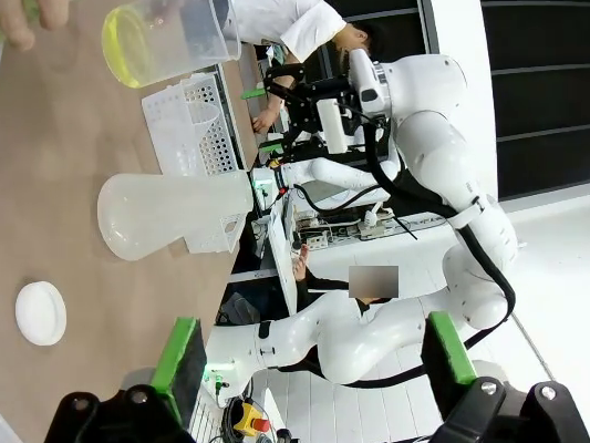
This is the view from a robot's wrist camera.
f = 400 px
Say which is more distant from the camera: the spot at pixel (105, 165) or the spot at pixel (392, 411).
=> the spot at pixel (392, 411)
For the spot at pixel (440, 147) and the spot at pixel (61, 32), whose distance to the camera is larger?
=> the spot at pixel (440, 147)
Roughly how far is the spot at pixel (536, 13) from the spot at pixel (61, 32) in the actual scene?
=> ~4.807 m
